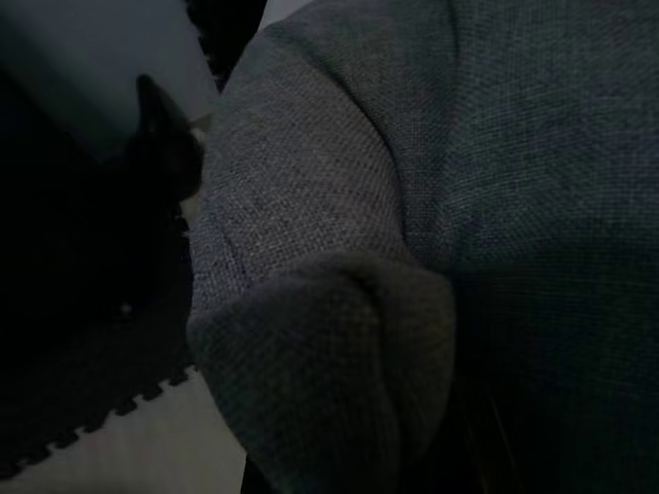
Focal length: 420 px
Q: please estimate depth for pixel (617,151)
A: 66 mm
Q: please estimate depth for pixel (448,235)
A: 84 mm
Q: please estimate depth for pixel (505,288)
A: 77 mm
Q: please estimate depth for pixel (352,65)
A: 97 mm
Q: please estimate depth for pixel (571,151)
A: 69 mm
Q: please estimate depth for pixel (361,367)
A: 70 mm
